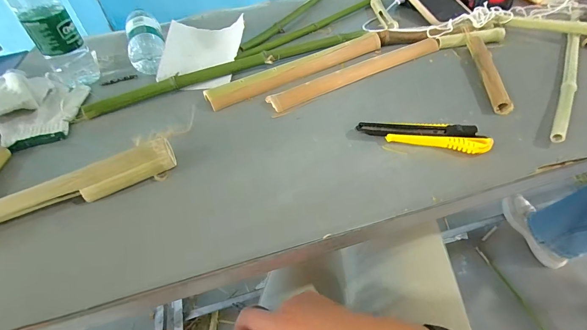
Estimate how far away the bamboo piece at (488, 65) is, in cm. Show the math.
Edges: (466, 28), (502, 114)
Actual span ≈ 14.3 cm
Apparent span = √((502 - 466)² + (114 - 28)²) = 93 px
Focal length ≈ 300 px
Distance from the camera = focal length × actual span / apparent span = 300 × 14.3 / 93 = 46.1 cm
